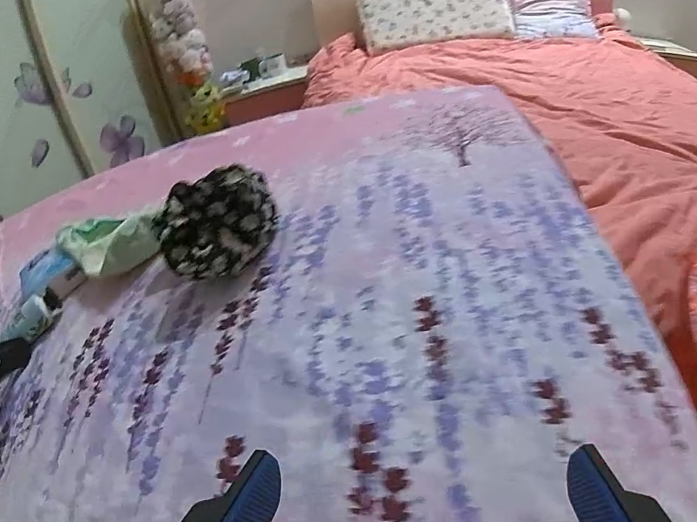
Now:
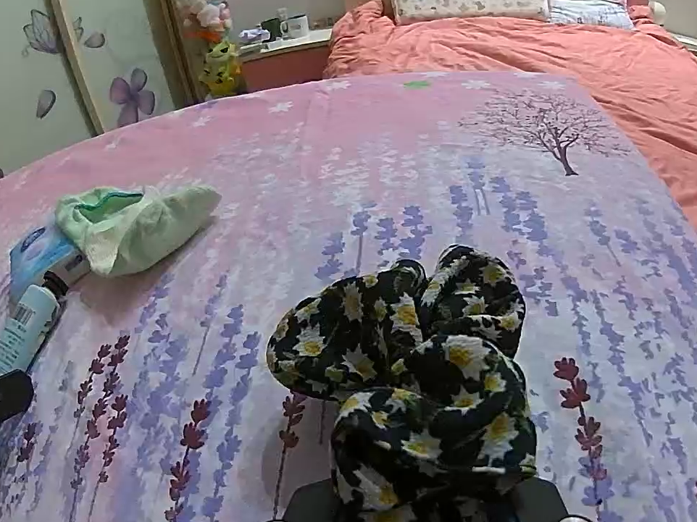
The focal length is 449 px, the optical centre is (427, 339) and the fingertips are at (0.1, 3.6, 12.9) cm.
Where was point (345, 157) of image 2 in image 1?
[284, 175]
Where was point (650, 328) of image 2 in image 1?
[508, 270]
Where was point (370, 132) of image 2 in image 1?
[307, 153]
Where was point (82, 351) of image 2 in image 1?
[78, 335]
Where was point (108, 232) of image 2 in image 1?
[98, 245]
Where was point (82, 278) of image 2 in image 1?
[78, 287]
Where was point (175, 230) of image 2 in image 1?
[148, 240]
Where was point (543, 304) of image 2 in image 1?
[414, 261]
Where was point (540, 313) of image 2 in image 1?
[411, 268]
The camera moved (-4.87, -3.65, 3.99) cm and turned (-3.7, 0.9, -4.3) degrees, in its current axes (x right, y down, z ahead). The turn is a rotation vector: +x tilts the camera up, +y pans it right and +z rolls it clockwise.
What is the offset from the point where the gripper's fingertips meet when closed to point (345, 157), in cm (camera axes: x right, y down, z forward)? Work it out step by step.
In image 1: (284, 175)
Lens distortion: too large to triangulate
Estimated depth ≈ 24.2 cm
Right of the camera ≈ -4.7 cm
Down from the camera ≈ -10.6 cm
From the fingertips = (right, down, depth) − fingertips = (-4.7, -10.6, 24.2) − (0.1, 3.6, 12.9) = (-4.8, -14.2, 11.3) cm
Between the fingers? no
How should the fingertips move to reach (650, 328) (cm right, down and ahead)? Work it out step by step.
In image 1: (508, 270)
Lens distortion: too large to triangulate
Estimated depth ≈ 15.4 cm
Right of the camera ≈ 8.4 cm
Down from the camera ≈ -0.4 cm
From the fingertips = (right, down, depth) − fingertips = (8.4, -0.4, 15.4) − (0.1, 3.6, 12.9) = (8.3, -4.0, 2.5) cm
Between the fingers? no
